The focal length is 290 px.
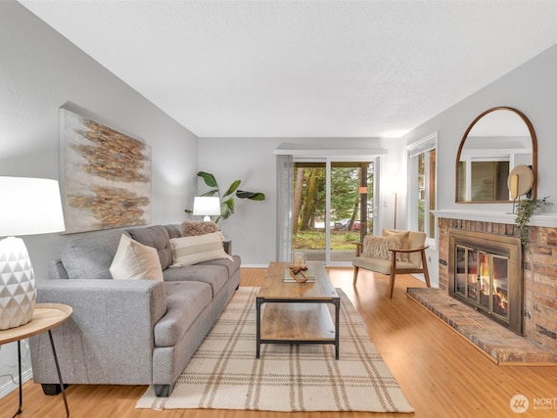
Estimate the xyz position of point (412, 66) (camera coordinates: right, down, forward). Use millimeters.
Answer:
(1187, -1260, 2514)

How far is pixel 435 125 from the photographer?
3.94 m

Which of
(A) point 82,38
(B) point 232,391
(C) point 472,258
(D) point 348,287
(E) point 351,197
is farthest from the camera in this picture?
(E) point 351,197

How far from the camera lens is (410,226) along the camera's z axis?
4.79 meters

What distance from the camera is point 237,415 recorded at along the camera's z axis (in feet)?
5.30

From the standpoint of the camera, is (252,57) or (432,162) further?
(432,162)

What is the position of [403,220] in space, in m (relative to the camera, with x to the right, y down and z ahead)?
(2.20, 0.21, 4.99)

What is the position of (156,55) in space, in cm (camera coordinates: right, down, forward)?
(-101, -128, 243)

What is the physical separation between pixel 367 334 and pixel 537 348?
49.4 inches

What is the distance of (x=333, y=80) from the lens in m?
2.82

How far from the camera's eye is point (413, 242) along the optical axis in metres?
3.86

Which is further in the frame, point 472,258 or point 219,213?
point 219,213

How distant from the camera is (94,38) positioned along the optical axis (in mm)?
2215

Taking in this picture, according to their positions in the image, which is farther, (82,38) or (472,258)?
(472,258)

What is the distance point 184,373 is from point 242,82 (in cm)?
258

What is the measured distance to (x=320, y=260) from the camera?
534cm

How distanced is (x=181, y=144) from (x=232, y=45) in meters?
2.59

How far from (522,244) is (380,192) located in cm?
290

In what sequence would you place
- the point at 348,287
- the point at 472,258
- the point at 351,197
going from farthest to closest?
the point at 351,197, the point at 348,287, the point at 472,258

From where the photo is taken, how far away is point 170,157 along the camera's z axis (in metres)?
4.20

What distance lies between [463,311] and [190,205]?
4.21 metres

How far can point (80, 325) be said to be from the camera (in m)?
1.70

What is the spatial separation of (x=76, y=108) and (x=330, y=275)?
3.84 metres
